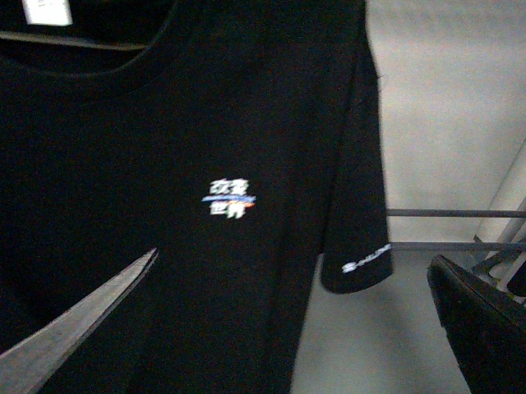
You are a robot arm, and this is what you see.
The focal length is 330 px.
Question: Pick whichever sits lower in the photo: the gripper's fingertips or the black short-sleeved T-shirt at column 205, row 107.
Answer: The gripper's fingertips.

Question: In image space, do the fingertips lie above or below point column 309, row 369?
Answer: Above.

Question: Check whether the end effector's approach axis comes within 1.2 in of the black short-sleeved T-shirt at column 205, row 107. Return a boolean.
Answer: False

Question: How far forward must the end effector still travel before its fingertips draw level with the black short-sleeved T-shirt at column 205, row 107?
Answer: Around 17.4 cm.

